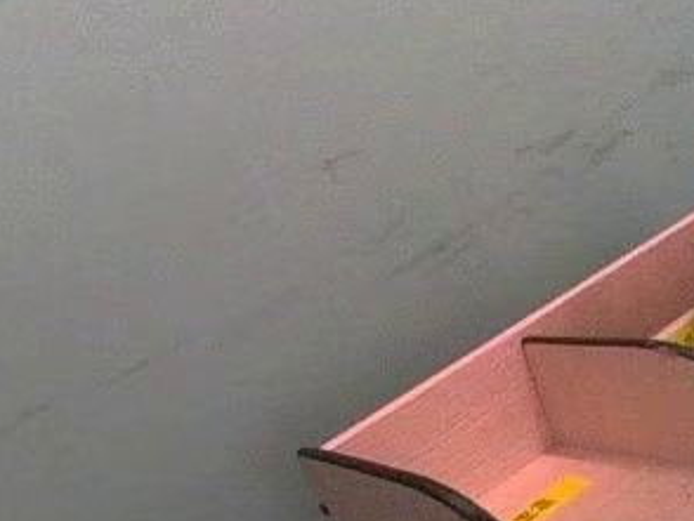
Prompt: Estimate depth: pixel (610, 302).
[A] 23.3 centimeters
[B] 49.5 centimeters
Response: B

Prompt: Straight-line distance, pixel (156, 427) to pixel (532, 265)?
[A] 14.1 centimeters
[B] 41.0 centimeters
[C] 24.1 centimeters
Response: C

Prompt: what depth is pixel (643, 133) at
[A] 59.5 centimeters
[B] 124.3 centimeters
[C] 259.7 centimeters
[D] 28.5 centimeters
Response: A

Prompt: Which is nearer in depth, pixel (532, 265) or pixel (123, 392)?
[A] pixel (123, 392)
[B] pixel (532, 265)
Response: A

